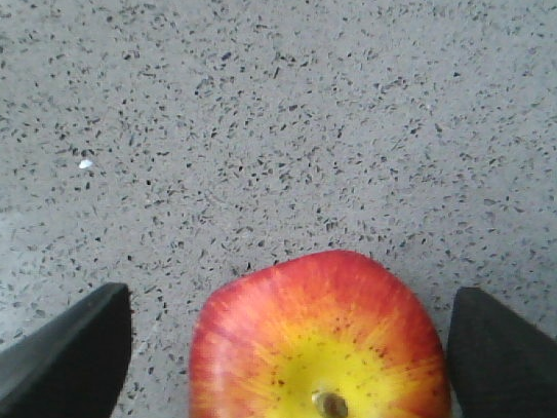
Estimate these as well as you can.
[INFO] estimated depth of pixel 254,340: 12.3 cm
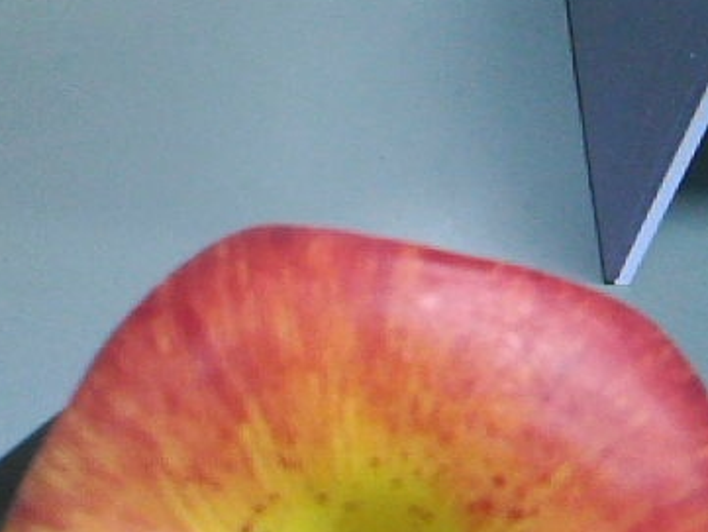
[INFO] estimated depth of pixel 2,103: 139.9 cm
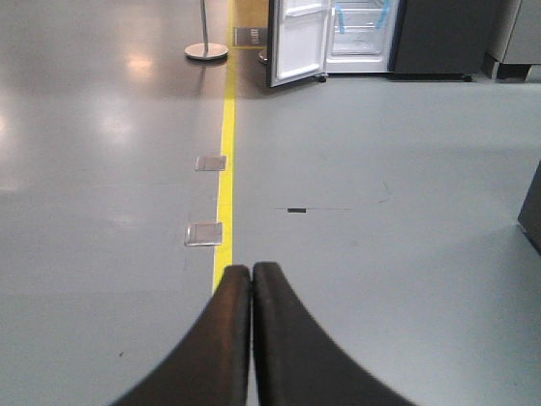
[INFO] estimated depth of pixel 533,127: 217.2 cm
